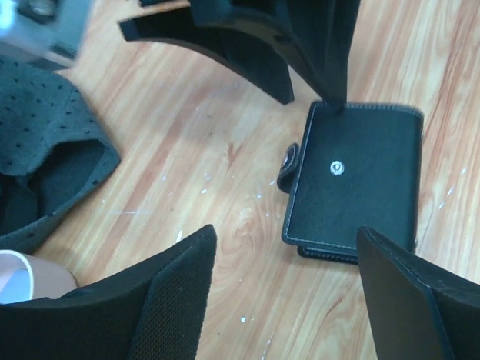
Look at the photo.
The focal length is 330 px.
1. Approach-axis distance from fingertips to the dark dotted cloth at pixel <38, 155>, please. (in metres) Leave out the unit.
0.118
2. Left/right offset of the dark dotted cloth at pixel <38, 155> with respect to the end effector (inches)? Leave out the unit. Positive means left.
8.5
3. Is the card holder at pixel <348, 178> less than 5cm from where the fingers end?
no
